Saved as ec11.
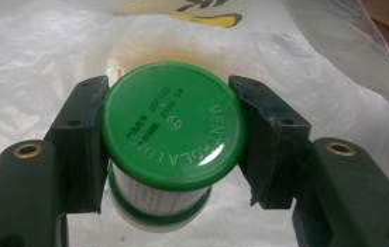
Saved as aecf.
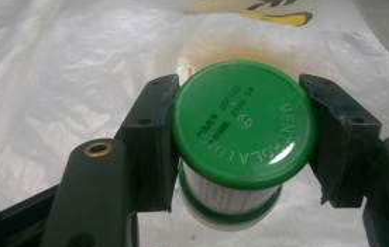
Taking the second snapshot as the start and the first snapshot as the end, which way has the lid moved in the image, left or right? Left.
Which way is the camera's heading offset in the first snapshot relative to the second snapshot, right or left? Right.
